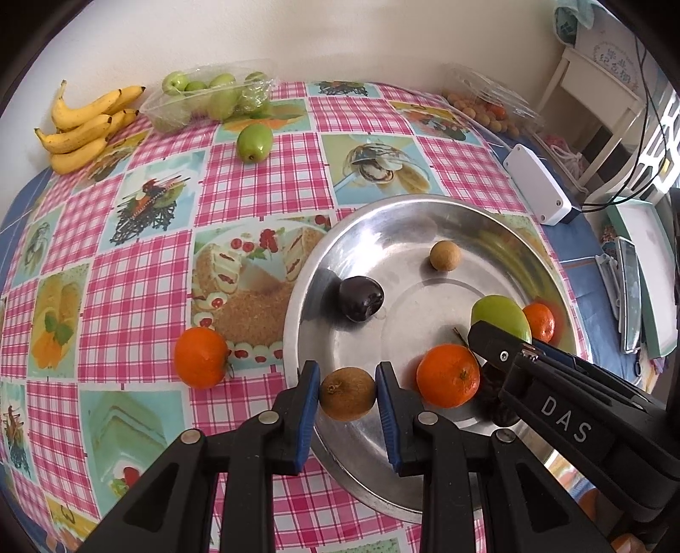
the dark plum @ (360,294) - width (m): 0.028
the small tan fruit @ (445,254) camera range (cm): 18.3
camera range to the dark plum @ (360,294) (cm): 16.0
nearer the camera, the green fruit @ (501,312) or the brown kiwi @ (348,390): brown kiwi
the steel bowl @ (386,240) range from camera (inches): 7.6
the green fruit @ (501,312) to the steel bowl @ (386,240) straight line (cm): 9.8
